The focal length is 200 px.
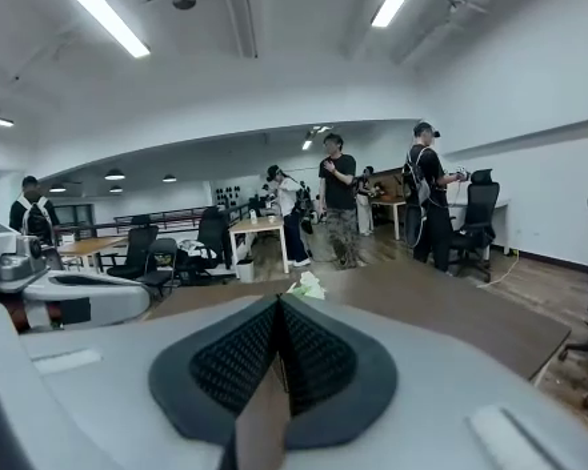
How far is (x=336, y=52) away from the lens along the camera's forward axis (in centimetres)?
249.3

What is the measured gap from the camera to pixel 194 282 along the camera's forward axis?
2707mm

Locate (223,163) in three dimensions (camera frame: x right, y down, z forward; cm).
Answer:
(-170.3, -170.1, 444.6)

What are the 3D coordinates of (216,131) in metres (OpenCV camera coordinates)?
(-1.149, -1.518, 2.594)

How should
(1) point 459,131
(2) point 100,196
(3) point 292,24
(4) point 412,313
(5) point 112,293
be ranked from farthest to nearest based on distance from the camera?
(2) point 100,196
(1) point 459,131
(3) point 292,24
(4) point 412,313
(5) point 112,293

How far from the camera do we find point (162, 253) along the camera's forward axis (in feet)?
7.265

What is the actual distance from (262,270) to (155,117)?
9.927 feet

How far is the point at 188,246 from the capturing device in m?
2.544

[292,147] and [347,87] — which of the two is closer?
[347,87]

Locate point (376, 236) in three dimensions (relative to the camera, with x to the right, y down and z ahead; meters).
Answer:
(1.795, 0.062, 4.289)

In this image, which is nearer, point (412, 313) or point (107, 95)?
point (412, 313)

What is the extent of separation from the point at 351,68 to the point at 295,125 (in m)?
1.454

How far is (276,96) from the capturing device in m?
2.582

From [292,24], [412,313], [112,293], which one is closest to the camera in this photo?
[112,293]

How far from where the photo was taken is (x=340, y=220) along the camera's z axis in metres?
2.718

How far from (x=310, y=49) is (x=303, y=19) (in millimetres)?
664

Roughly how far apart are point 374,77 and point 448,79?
121.8cm

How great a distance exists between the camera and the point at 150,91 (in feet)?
7.489

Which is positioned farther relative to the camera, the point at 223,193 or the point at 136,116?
the point at 223,193

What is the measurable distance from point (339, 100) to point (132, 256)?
12.776ft

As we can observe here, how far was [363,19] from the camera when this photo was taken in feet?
5.678

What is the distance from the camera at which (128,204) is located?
4346mm

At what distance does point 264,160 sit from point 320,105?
2.450m
